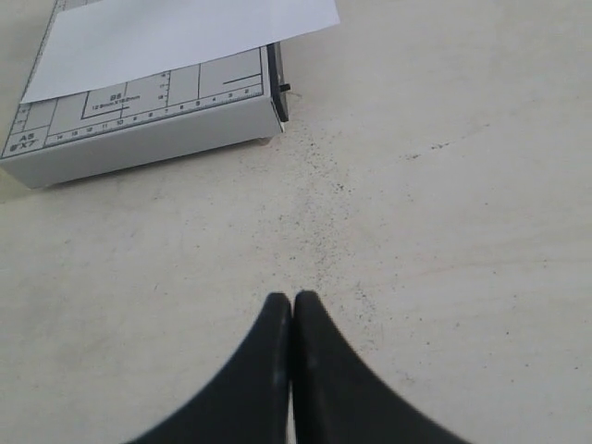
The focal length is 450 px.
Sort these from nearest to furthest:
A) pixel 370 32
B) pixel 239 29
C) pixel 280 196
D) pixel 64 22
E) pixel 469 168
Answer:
pixel 469 168
pixel 280 196
pixel 239 29
pixel 370 32
pixel 64 22

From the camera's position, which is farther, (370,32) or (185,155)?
(370,32)

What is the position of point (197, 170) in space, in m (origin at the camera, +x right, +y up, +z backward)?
(-0.062, 0.020, -0.291)

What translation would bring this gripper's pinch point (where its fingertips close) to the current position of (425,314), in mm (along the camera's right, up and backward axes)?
(60, -19, -88)

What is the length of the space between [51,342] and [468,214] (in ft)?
0.756

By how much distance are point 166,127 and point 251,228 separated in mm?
80

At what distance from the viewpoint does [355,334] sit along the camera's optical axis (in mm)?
210

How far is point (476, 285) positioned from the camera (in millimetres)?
209

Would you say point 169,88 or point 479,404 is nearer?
point 479,404

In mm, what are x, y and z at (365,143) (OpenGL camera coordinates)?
(42, 35, -269)

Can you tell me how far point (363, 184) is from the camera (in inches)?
10.00

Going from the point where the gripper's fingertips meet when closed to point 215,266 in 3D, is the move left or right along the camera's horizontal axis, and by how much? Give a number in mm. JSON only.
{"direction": "left", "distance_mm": 43}

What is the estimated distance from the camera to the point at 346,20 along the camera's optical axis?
335 millimetres

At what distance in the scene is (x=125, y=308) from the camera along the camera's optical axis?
24.9 centimetres

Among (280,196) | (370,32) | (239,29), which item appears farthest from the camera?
(370,32)

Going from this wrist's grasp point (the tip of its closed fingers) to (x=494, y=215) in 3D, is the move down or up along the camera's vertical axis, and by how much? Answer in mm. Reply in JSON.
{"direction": "up", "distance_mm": 25}

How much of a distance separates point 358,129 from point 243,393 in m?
0.222

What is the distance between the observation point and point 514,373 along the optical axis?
0.611ft

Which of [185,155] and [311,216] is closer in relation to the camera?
[311,216]

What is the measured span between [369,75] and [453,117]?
65 mm

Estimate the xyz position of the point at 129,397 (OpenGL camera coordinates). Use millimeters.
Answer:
(-80, -94, -222)

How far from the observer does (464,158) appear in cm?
24.7

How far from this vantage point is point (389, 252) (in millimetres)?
228

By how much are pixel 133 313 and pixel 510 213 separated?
0.200m

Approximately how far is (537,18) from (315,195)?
18.2 centimetres

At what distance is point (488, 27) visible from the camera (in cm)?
29.5

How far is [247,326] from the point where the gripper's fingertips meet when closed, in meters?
0.112
